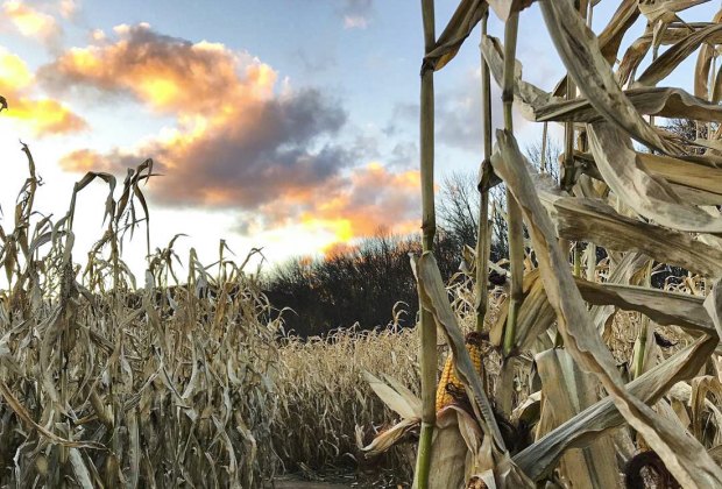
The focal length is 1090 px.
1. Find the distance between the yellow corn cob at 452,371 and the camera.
170 centimetres
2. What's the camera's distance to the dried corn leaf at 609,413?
160 centimetres
